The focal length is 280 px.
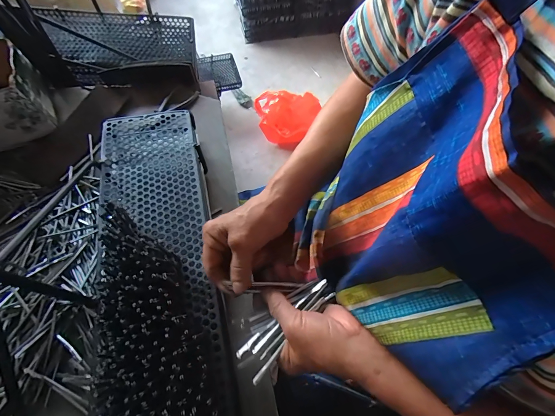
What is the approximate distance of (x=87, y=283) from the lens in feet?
1.373

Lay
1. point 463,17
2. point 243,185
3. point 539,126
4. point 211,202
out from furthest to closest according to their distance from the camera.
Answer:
point 243,185
point 211,202
point 463,17
point 539,126

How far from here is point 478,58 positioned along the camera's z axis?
179 millimetres

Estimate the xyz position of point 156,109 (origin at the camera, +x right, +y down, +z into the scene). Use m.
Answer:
(-0.263, -0.215, 0.609)

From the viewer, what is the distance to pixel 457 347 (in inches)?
7.57

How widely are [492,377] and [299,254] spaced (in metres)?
0.304

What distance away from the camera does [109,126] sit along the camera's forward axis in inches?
18.68

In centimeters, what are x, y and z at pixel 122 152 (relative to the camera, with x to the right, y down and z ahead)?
(-24.9, -9.0, 45.2)

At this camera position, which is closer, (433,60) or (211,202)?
(433,60)

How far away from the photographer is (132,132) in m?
0.470

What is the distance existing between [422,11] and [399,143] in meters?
0.110

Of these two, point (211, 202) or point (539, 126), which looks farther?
point (211, 202)

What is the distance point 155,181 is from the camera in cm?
43.5

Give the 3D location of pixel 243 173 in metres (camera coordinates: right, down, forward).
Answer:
(-0.143, -0.148, 1.190)

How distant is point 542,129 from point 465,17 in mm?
85

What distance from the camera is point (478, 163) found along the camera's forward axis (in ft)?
0.474

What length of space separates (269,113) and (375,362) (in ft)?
3.660

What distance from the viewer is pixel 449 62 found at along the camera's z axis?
0.630 ft

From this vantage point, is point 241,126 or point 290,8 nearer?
point 241,126

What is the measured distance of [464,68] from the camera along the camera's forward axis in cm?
18.5

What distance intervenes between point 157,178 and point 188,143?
0.078 metres

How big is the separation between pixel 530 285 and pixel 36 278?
1.855 feet

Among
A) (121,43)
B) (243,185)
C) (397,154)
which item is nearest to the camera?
(397,154)
